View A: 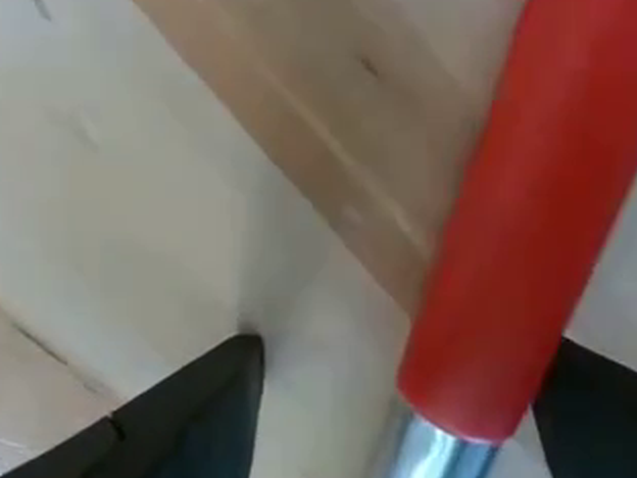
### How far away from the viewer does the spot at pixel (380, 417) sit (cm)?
Roughly 10.5 cm

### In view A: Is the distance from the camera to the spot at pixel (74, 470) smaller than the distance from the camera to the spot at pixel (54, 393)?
Yes

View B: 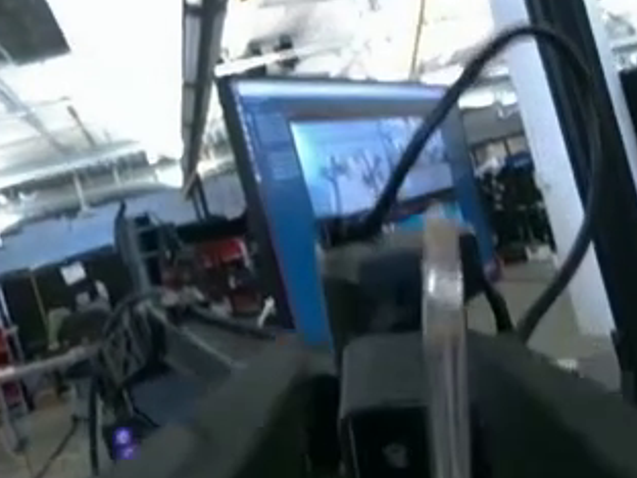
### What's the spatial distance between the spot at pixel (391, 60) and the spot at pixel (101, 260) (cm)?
Roughly 281.4 cm

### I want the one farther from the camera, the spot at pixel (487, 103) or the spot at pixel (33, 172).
The spot at pixel (33, 172)

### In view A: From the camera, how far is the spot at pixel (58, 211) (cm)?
Roughly 8.4 cm

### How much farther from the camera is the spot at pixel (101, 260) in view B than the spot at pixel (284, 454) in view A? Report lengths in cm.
530.5 cm

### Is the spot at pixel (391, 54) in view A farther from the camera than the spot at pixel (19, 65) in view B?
No

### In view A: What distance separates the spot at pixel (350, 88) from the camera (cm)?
Roughly 8.1 cm

